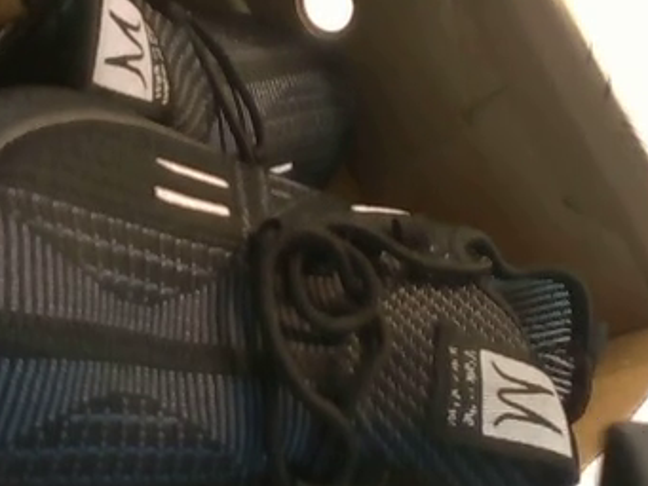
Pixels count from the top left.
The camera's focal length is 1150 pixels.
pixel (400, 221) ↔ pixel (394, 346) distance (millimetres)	38
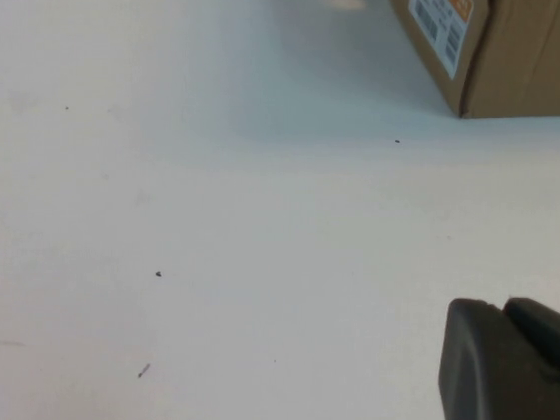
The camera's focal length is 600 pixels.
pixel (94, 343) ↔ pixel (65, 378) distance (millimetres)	19
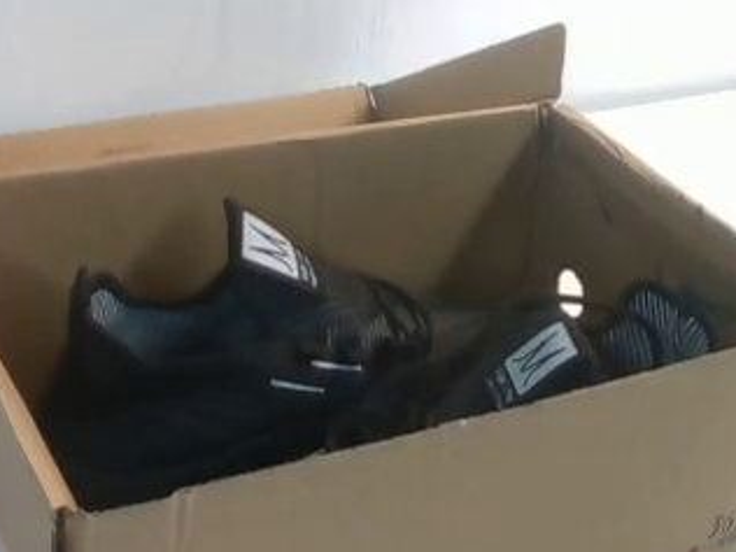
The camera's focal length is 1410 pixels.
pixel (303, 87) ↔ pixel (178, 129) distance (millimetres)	94
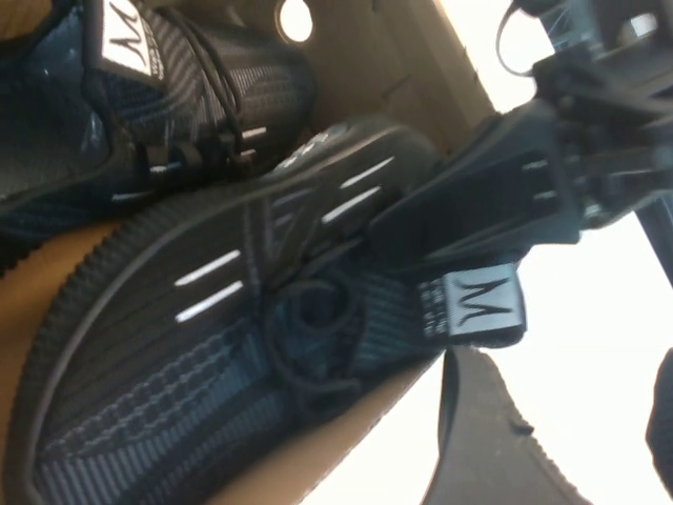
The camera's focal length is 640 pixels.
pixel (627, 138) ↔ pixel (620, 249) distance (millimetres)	541
